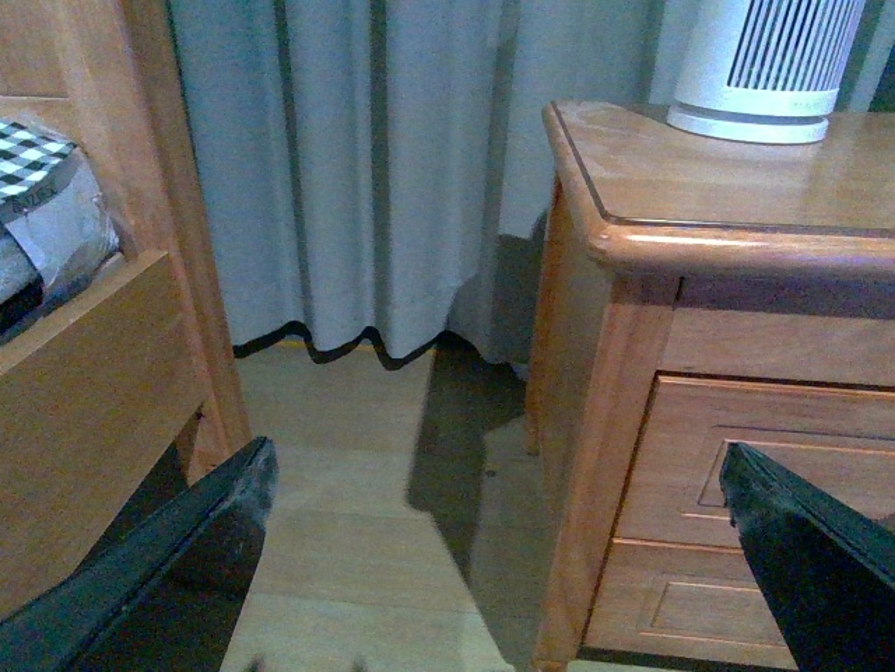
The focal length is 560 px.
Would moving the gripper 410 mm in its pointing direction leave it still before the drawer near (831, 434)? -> Nope.
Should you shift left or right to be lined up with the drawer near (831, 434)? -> Right.
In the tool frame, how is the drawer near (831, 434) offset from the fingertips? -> Right: 230 mm, then down: 151 mm, then forward: 192 mm.
